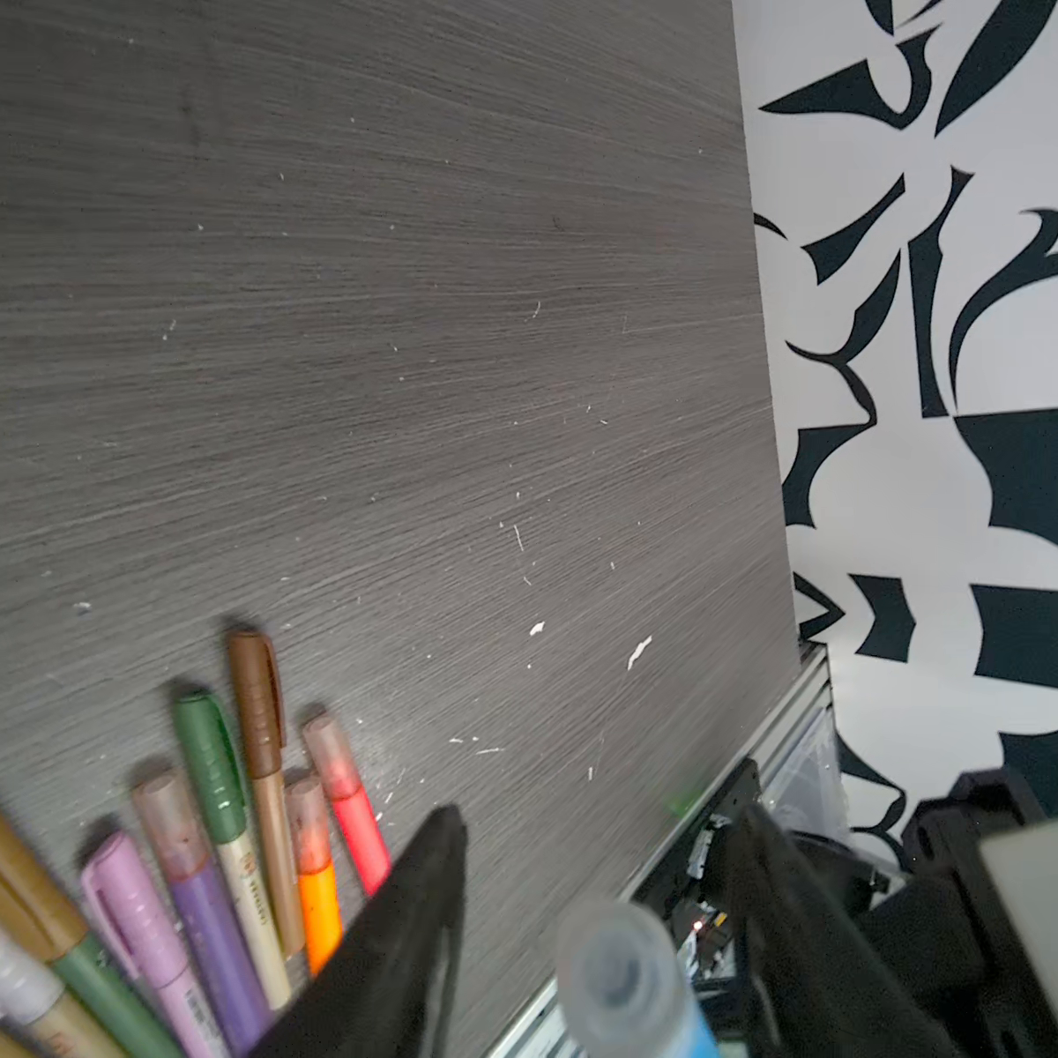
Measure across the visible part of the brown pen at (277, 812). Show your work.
True size: about 13.8 cm
Edge pixels: (247, 630), (300, 949)
Apparent size = sqrt((300 - 247)^2 + (949 - 630)^2) = 323 px
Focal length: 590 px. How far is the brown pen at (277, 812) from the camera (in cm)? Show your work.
Distance = focal length * true size / apparent size = 590 * 13.8 / 323 = 25.2 cm
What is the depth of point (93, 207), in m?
0.215
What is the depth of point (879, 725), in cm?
70.1
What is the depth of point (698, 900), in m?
0.494
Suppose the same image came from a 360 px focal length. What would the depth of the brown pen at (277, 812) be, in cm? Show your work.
Distance = focal length * true size / apparent size = 360 * 13.8 / 323 = 15.4 cm
